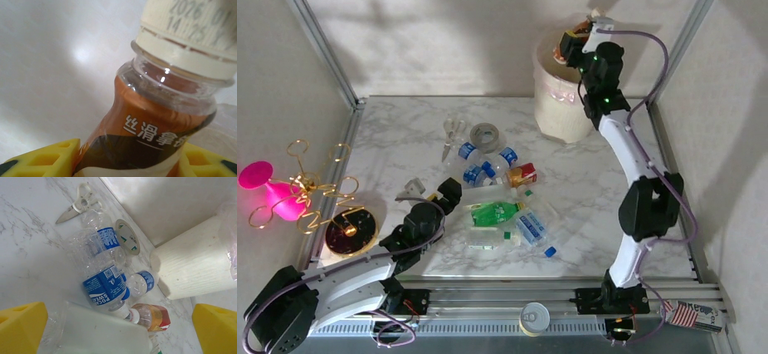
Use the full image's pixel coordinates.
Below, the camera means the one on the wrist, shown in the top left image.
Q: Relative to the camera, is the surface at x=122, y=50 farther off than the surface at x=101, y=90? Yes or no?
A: no
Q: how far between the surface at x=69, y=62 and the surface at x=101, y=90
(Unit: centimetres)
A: 8.4 cm
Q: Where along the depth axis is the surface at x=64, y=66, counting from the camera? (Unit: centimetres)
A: 28.9 cm
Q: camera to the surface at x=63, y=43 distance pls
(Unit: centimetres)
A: 27.0 cm
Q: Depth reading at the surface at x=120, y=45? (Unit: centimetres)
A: 25.5 cm
